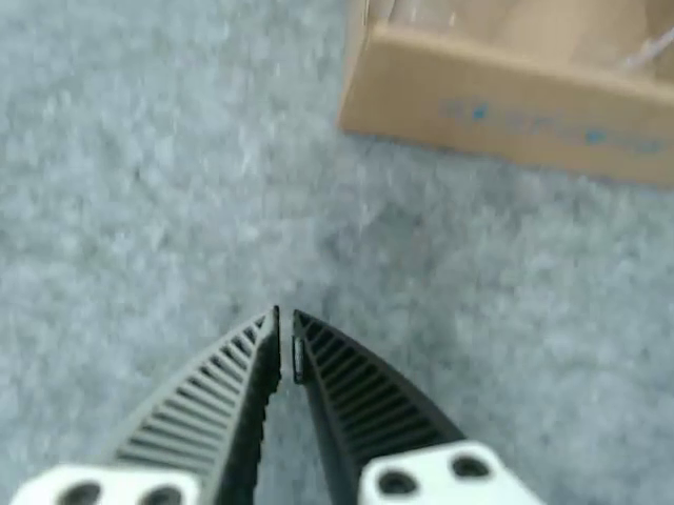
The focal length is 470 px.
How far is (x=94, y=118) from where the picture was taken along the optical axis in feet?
0.541

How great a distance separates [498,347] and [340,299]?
0.054 meters

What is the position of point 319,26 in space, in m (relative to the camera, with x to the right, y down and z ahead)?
(-0.006, -0.088, 0.182)

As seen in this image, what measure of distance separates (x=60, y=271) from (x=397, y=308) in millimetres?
107

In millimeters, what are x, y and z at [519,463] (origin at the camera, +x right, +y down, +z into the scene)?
(57, 64, 147)

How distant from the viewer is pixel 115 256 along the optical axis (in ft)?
0.499

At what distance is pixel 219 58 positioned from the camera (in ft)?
0.574

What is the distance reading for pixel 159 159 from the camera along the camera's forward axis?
0.163 metres

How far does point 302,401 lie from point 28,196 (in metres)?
0.111

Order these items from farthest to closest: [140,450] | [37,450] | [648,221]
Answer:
[648,221], [37,450], [140,450]

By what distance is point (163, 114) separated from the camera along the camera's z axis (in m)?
0.167

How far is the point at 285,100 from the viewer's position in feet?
0.566

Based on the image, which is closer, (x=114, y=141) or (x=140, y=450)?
(x=140, y=450)

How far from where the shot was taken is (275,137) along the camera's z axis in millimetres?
168

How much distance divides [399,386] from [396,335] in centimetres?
5.7

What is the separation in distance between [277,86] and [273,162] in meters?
0.030

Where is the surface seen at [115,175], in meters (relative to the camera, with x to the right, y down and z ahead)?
(-0.073, -0.027, 0.160)

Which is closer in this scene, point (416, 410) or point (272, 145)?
point (416, 410)

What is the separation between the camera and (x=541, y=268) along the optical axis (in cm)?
16.5

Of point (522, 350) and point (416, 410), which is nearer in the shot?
point (416, 410)

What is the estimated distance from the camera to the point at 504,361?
0.508ft

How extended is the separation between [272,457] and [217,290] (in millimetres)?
53

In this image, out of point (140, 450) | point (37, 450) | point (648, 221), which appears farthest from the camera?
point (648, 221)
